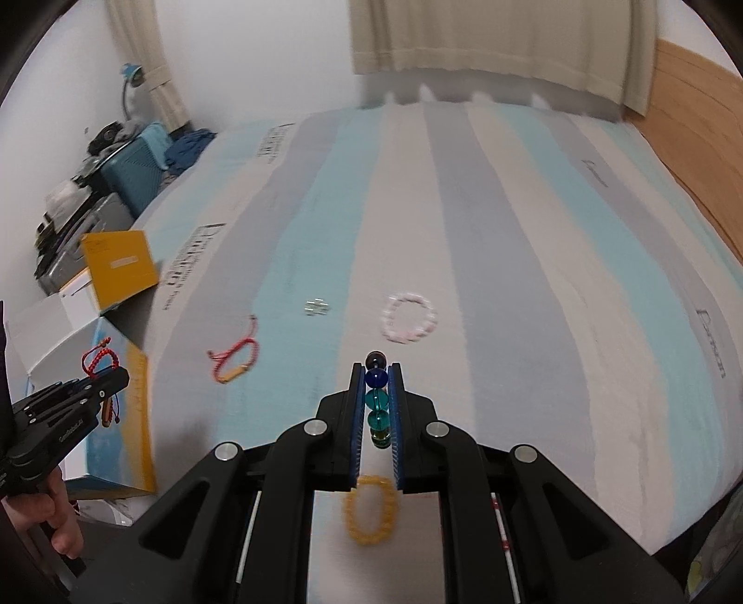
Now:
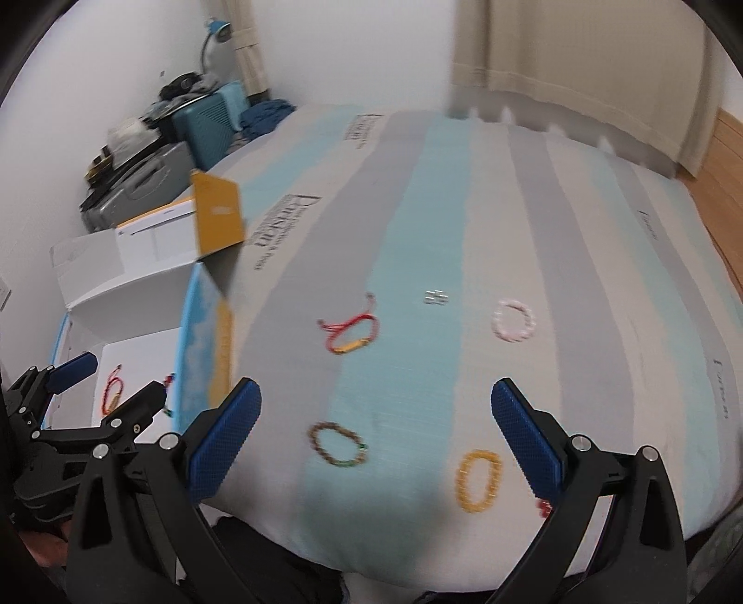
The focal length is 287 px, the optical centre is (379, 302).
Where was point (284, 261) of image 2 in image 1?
[186, 297]
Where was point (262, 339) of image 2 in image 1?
[167, 377]
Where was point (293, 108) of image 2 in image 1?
[214, 135]
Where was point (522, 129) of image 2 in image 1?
[441, 104]
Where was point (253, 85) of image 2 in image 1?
[173, 121]
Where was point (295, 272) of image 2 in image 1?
[194, 305]
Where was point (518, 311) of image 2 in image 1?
[415, 304]
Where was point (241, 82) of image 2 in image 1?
[161, 121]
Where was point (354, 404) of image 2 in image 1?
[238, 432]
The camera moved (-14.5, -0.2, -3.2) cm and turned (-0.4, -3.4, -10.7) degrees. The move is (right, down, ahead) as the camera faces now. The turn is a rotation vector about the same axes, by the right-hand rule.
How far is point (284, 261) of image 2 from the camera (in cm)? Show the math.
In image 1: (186, 297)
Lens distortion: too large to triangulate
Depth by eye ~ 48.1 cm
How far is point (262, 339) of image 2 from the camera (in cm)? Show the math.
In image 1: (167, 377)
Lens distortion: too large to triangulate
Depth by eye ~ 38.0 cm
